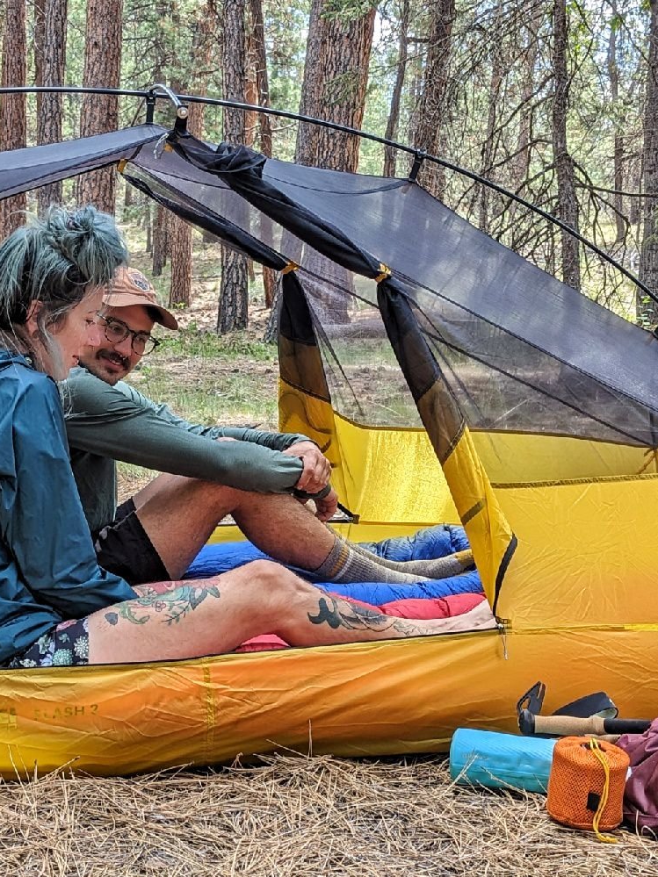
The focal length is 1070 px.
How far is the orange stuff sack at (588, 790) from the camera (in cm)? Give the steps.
Edges: (589, 736), (589, 831)
Physical span ≈ 21.3 cm
Span in the image = 831 − 736 = 95 px
Distance = focal length × physical span ÷ span in the image = 1070 × 21.3 ÷ 95 = 239.9 cm
